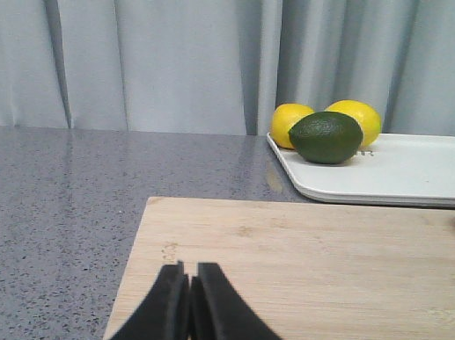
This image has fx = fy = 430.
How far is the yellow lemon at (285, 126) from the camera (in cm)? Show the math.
Physical size ≈ 6.3 cm
Opposite edges: (276, 143), (298, 103)
Size in pixels = √((298 − 276)² + (143 − 103)²) = 46 px
Depth = focal length × physical size ÷ size in pixels = 430 × 6.3 ÷ 46 = 58.9 cm
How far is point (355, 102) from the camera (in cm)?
60.4
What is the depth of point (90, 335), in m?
0.24
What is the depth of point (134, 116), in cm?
68.3
